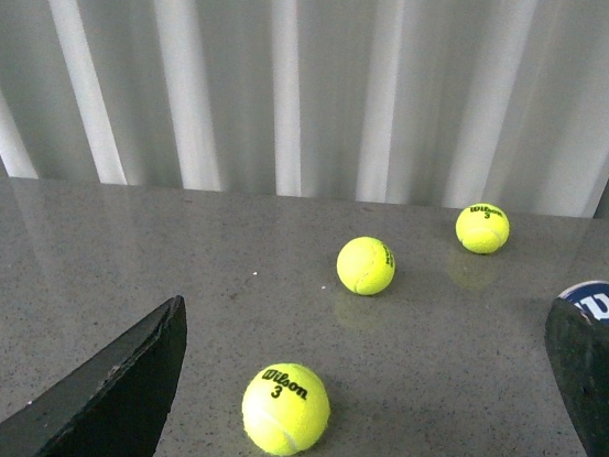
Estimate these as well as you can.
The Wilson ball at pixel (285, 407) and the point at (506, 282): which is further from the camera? point at (506, 282)
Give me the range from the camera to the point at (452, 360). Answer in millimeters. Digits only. 435
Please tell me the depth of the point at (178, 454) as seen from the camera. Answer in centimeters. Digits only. 34.8
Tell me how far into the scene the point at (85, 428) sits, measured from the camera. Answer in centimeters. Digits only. 6.6
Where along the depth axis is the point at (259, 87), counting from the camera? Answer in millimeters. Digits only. 646
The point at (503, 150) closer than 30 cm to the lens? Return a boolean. False
